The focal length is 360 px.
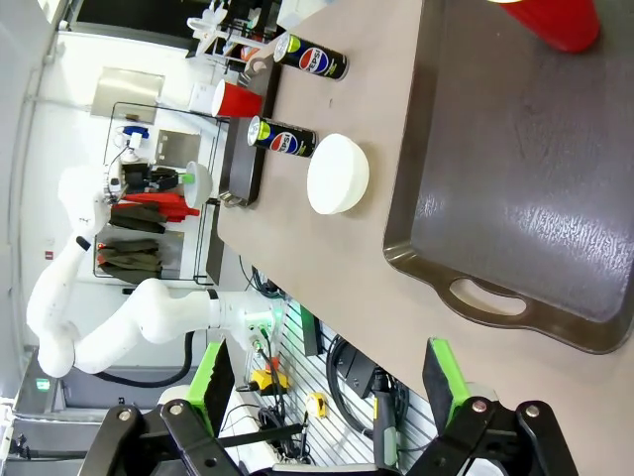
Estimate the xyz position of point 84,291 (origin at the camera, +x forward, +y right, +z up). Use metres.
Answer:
(3.872, -3.025, -0.572)

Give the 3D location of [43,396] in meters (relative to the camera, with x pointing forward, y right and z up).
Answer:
(3.175, -3.420, -1.838)

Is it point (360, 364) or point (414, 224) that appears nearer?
point (414, 224)

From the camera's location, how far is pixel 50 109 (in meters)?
3.112

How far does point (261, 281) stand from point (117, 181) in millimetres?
507

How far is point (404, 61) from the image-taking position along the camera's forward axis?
1.413 ft

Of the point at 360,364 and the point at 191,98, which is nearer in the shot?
the point at 360,364

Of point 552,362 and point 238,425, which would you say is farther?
point 238,425

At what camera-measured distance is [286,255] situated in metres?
0.689

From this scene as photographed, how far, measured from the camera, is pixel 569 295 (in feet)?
0.800

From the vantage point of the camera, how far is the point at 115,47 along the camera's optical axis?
3239 millimetres

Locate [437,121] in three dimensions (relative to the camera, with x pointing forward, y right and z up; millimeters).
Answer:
(380, 132, 142)

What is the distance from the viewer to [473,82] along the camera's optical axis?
0.335 metres

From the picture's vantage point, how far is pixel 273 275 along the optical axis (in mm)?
731

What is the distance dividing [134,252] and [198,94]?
1.986 m

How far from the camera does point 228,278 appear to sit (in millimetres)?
4090

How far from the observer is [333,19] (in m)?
0.597

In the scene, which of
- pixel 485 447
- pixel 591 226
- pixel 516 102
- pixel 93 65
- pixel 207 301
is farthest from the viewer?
pixel 93 65

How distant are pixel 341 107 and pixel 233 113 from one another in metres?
0.374

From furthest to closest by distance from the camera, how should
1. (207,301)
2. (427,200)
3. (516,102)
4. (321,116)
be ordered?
(207,301)
(321,116)
(427,200)
(516,102)

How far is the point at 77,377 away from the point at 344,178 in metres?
5.111

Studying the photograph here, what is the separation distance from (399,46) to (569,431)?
1.627ft

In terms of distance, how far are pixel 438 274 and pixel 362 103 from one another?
0.293 m
